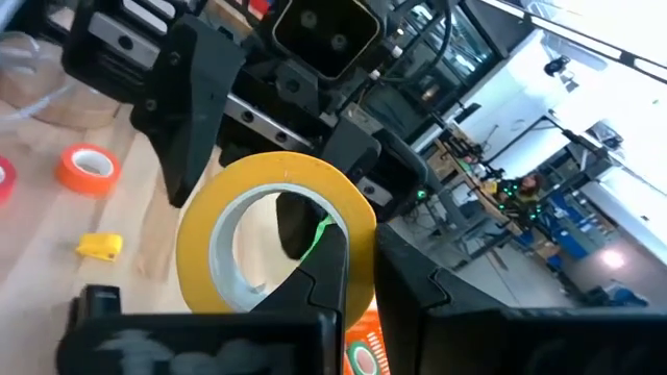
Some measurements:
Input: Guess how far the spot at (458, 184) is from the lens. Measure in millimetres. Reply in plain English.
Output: Around 3750 millimeters.
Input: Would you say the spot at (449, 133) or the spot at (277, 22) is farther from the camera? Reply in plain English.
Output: It would be the spot at (449, 133).
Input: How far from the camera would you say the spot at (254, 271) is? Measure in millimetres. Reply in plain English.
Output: 501 millimeters, roughly.
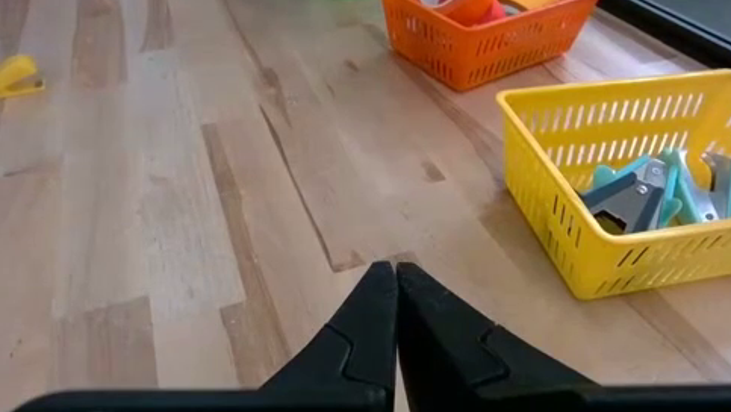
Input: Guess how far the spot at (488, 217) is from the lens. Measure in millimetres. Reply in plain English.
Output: Around 278 millimeters.
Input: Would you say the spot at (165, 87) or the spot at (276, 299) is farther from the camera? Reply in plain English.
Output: It would be the spot at (165, 87).
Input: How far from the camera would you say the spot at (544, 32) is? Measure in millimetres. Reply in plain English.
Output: 376 millimeters, roughly.
